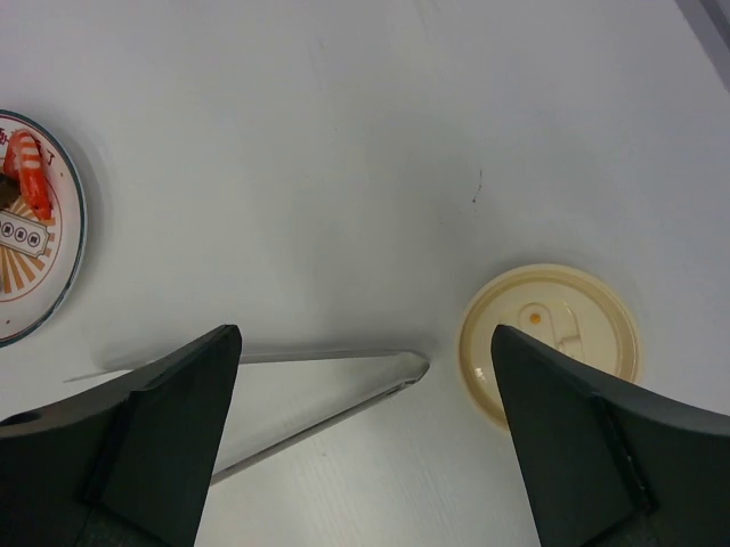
the spot at pixel (631, 430) depth = 0.072 meters.
direct distance the spot at pixel (94, 68)–the spot at pixel (232, 239) = 0.196 meters.
depth of the spot at pixel (94, 68) = 0.374 meters.
